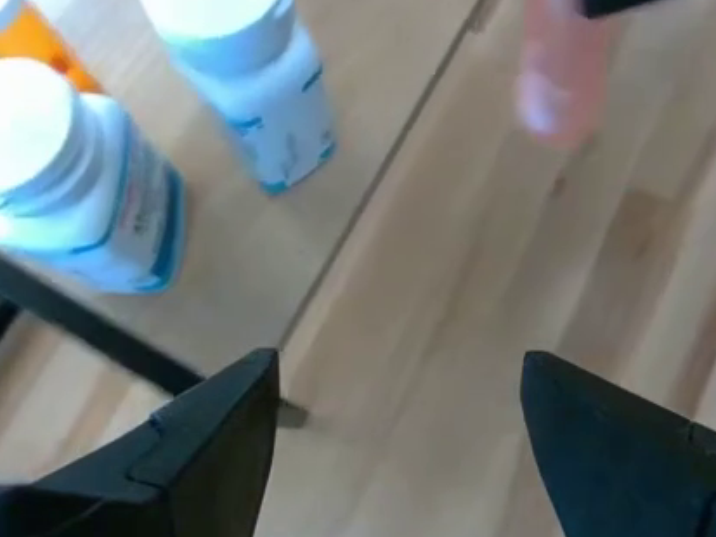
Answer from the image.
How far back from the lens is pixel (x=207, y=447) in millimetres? 67
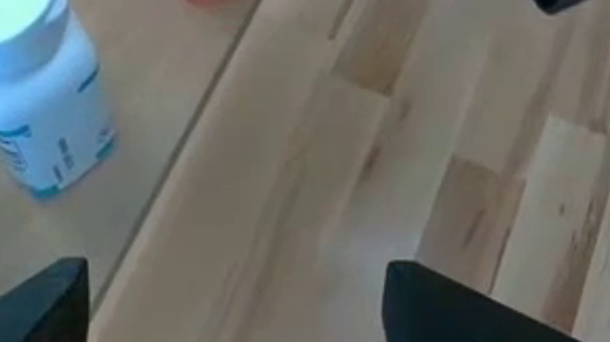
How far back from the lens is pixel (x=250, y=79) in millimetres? 416
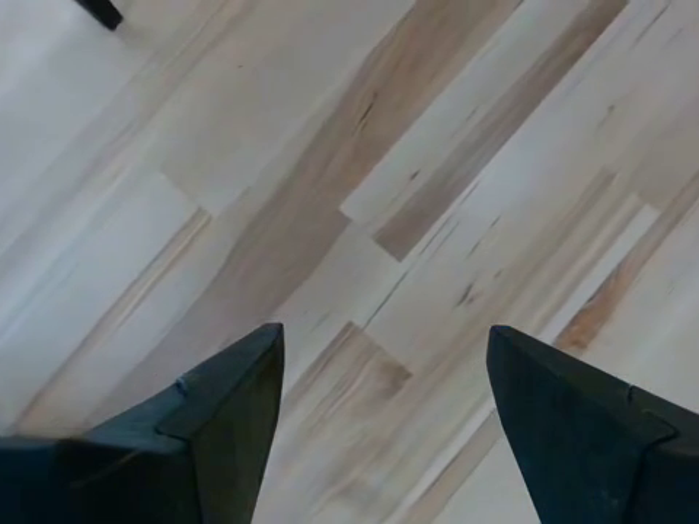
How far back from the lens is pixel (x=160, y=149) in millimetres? 256
